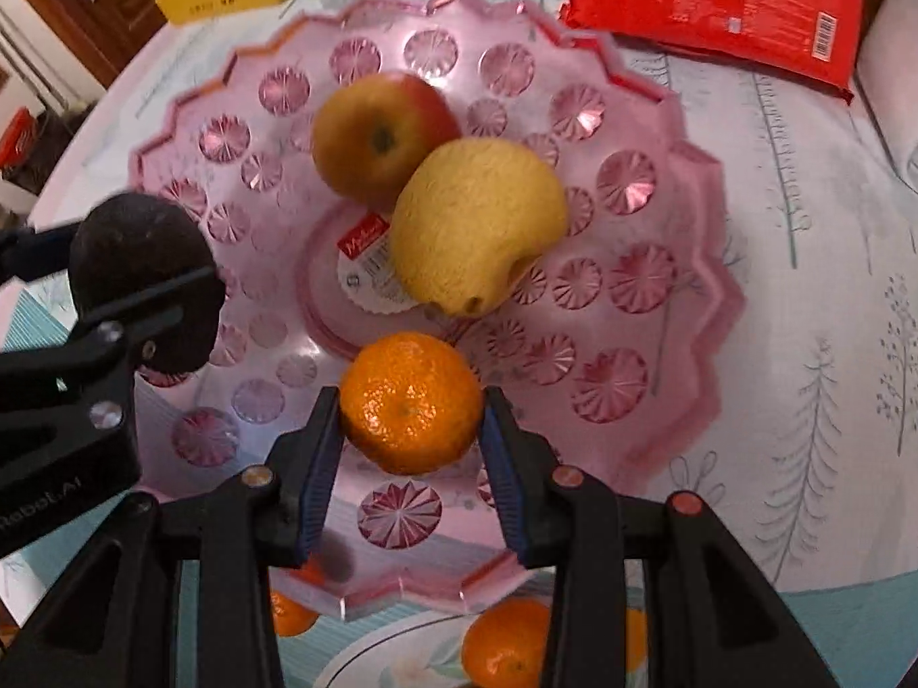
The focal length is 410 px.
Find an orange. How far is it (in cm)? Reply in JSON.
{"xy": [411, 403], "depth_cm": 10.5}
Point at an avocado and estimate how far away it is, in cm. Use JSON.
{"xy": [146, 275], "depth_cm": 10.9}
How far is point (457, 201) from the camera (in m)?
0.133
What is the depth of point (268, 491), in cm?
7.2
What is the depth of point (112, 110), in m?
0.330
